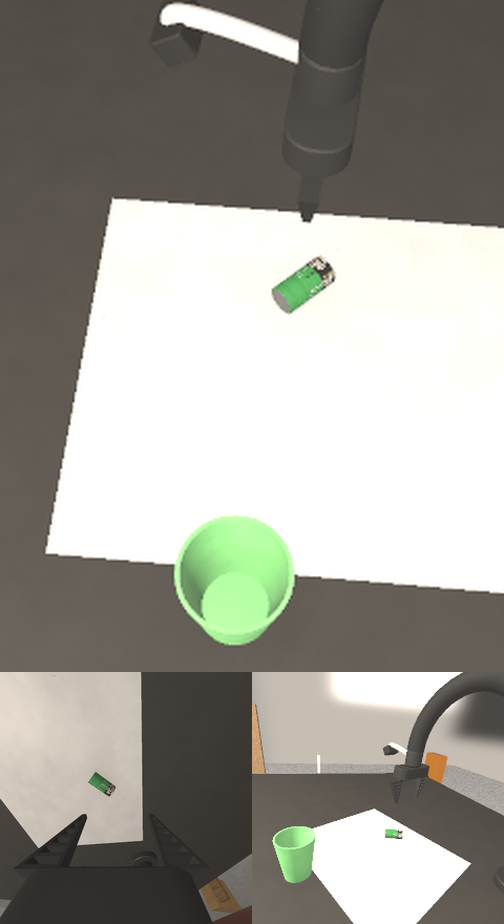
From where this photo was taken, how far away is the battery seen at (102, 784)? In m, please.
I'd estimate 0.218 m.

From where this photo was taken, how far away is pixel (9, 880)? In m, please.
I'd estimate 0.452 m.

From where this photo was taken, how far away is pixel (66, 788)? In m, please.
I'd estimate 0.248 m.

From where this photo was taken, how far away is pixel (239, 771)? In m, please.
I'd estimate 0.235 m.

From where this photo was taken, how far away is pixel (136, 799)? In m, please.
I'd estimate 0.266 m.

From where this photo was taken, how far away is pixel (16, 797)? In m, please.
I'd estimate 0.258 m.

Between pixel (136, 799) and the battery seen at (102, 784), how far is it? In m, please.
0.090 m or so.

